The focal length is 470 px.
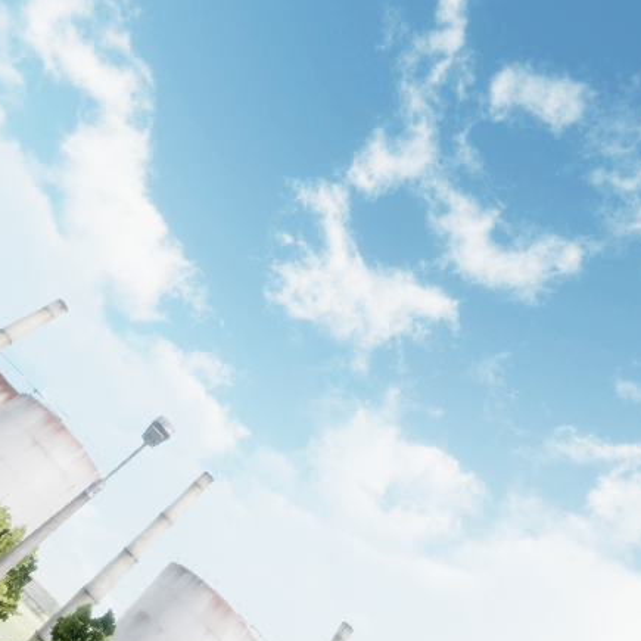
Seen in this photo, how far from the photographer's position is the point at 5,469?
136 ft

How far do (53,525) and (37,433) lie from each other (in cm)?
4103

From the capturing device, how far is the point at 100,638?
2016 cm

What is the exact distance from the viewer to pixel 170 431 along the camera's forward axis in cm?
977

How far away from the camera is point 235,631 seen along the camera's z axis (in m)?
45.6

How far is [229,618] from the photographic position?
45571 mm

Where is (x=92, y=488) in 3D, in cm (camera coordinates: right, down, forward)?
(-533, 395, 1051)

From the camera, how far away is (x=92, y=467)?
4690cm

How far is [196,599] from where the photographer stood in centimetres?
4558

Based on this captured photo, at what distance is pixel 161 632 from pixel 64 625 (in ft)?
92.3

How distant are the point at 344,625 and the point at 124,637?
2418 cm

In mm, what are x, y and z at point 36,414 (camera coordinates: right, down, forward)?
(-28250, 9562, 45140)

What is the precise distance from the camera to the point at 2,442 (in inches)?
1675

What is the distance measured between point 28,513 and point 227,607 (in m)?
21.5

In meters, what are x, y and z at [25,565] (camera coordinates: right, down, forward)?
(-12.61, 10.51, 18.97)

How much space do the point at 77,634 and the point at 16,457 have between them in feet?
91.0

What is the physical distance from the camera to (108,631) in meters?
20.9
